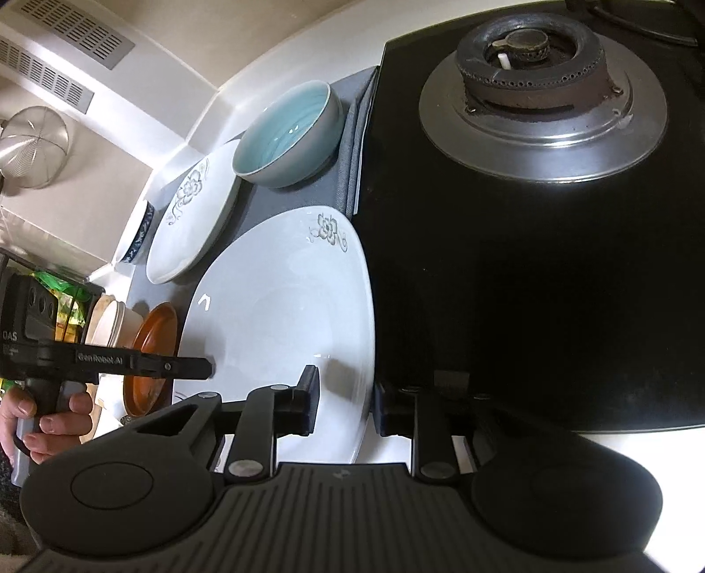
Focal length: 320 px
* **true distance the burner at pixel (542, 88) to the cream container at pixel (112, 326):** 518 mm.
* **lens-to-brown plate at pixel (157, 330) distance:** 370 mm.
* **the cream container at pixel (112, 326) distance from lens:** 365 mm.
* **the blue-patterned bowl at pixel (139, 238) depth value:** 428 mm.
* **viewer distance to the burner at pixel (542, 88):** 141 mm.
